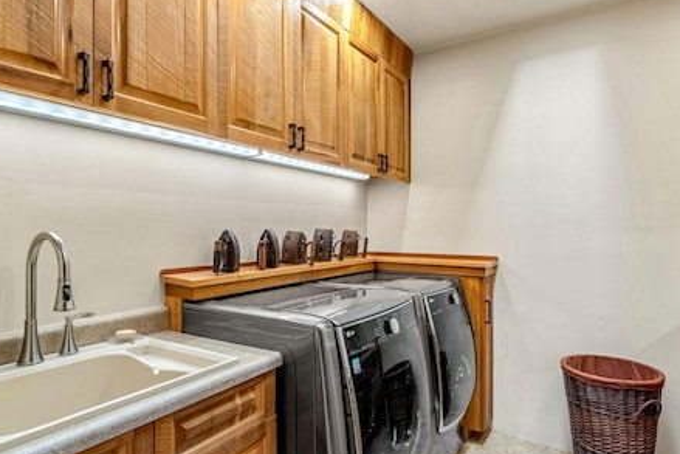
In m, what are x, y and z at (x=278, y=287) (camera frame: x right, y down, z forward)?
(-0.30, 0.29, 2.01)

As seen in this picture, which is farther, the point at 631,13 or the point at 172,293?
the point at 631,13

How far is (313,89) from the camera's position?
205 cm

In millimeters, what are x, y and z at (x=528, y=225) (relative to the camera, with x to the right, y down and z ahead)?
(1170, -7, 2561)

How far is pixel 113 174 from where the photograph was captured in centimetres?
155

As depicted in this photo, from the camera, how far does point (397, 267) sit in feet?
8.98

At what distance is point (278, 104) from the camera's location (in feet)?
5.98

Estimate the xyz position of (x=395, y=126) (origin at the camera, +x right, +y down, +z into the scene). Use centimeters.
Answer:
(38, -67, 282)

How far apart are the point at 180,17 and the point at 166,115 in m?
0.34

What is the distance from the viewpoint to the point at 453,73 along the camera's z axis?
9.33ft

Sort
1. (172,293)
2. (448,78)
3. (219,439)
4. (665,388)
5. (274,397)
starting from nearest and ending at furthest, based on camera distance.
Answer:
(219,439) → (274,397) → (172,293) → (665,388) → (448,78)

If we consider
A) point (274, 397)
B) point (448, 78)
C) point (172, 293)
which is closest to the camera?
point (274, 397)

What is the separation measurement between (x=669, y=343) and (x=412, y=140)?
1935mm

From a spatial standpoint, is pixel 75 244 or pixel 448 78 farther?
pixel 448 78

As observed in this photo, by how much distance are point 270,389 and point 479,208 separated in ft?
6.34

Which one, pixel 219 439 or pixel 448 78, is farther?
pixel 448 78

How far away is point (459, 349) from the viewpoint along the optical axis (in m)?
2.11

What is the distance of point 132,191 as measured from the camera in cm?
161

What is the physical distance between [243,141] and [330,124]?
63 centimetres

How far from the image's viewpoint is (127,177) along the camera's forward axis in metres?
1.59

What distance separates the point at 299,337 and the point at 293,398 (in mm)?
194

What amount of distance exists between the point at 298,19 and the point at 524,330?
2170mm

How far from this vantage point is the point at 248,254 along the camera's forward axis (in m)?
2.09
